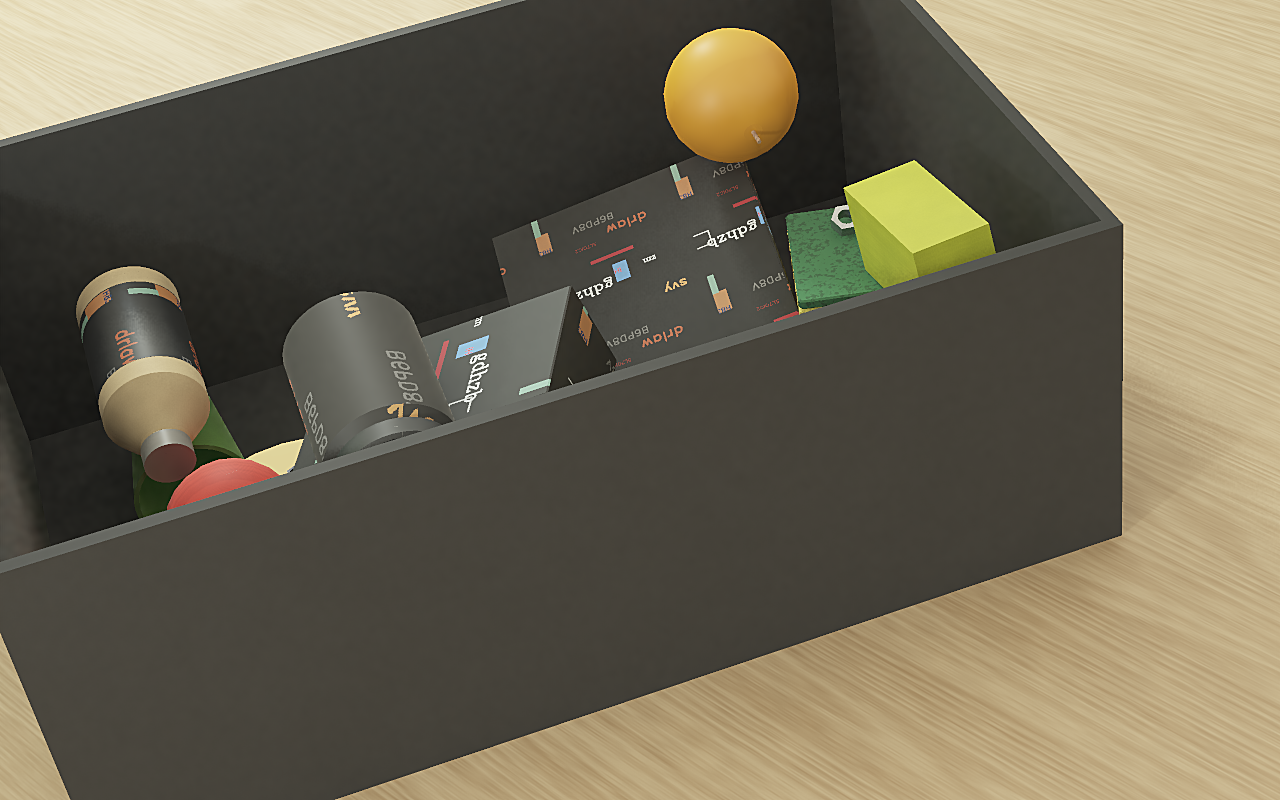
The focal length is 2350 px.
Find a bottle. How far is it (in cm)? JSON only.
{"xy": [144, 368], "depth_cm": 136.4}
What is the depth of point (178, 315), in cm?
142.1
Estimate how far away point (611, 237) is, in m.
1.452
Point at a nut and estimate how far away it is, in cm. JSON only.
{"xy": [839, 225], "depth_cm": 138.9}
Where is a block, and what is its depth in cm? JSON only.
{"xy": [913, 225], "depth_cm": 127.0}
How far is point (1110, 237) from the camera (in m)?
1.218
